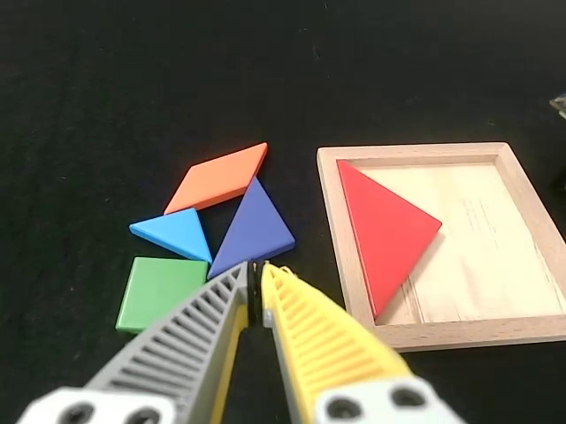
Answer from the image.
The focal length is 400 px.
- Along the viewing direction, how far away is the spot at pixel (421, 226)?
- Roughly 0.205m.
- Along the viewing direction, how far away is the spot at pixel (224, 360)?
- Roughly 0.102m.
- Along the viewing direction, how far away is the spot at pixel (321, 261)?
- Roughly 0.199m.
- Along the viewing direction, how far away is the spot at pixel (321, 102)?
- Roughly 0.262m.
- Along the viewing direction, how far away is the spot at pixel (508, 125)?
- Roughly 0.262m.
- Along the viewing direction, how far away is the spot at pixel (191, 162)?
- Roughly 0.227m.
